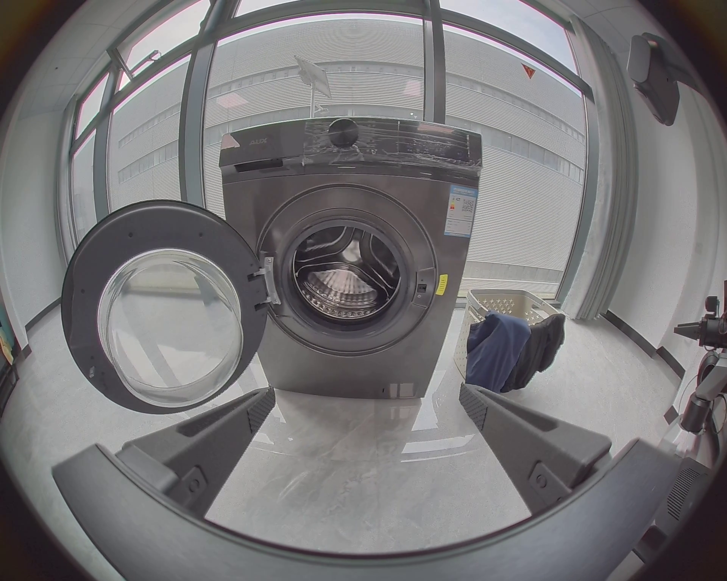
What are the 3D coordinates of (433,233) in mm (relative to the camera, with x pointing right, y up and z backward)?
(155, 123, -408)

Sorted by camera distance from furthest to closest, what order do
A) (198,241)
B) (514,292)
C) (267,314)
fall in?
(514,292) > (267,314) > (198,241)

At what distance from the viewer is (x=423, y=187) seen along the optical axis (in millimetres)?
365

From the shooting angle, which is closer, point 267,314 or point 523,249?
point 267,314

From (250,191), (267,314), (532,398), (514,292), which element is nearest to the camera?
(250,191)

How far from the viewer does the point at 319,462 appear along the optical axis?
1.496 feet

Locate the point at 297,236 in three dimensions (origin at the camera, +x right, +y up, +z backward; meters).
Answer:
(-0.148, 0.120, -0.424)

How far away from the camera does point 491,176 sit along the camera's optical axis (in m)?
1.009

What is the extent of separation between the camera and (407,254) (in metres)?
0.438

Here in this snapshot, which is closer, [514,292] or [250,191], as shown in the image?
[250,191]

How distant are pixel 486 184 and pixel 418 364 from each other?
1.184 meters

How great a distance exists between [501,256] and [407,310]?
1.185m

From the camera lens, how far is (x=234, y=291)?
38.3 centimetres

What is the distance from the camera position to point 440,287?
461mm

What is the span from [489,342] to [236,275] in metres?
0.731

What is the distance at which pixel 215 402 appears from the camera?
1.904 ft

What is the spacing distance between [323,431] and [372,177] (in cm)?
72.7

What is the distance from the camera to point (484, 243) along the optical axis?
1.199 m

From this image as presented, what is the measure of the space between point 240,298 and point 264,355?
0.280m

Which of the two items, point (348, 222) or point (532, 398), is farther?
point (532, 398)

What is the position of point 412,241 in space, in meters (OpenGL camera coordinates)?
(0.110, 0.108, -0.423)

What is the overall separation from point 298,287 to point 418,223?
14.24 inches

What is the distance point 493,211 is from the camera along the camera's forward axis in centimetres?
110.3
